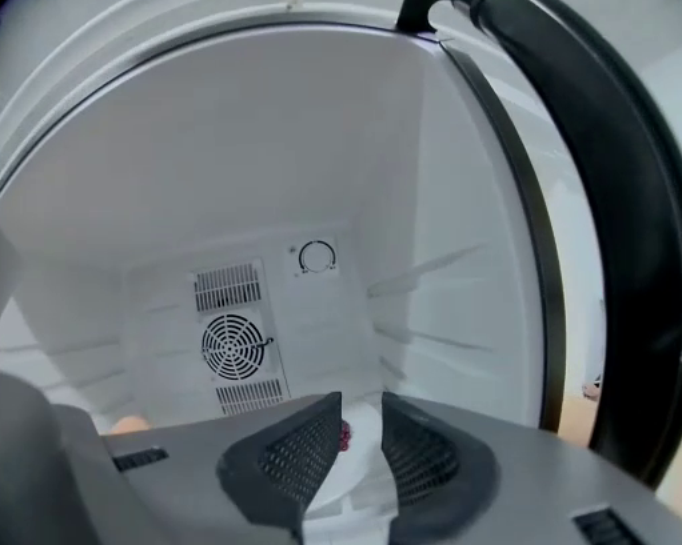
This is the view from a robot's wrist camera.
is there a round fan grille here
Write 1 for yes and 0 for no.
1
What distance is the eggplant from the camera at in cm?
No eggplant in this image.
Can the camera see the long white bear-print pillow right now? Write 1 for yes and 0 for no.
0
